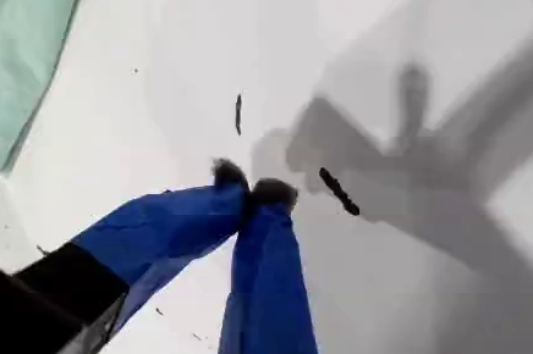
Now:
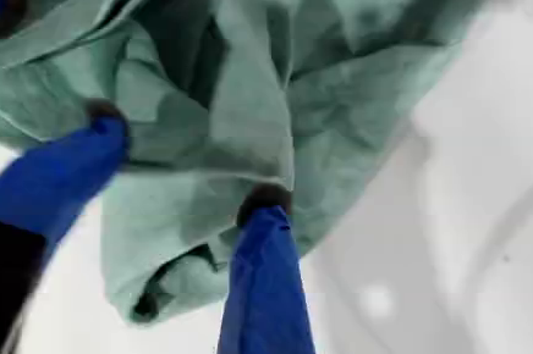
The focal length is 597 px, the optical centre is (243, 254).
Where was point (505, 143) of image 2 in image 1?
out of view
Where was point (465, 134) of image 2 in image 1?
out of view
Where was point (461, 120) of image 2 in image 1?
out of view
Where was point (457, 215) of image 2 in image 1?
out of view
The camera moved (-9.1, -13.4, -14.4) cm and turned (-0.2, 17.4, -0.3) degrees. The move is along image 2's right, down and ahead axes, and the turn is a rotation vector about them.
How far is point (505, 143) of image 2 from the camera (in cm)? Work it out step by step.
Same point in image 1: out of view, so can't triangulate
Depth: about 24.7 cm
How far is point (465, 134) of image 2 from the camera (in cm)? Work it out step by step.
Same point in image 1: out of view, so can't triangulate
Depth: about 25.2 cm
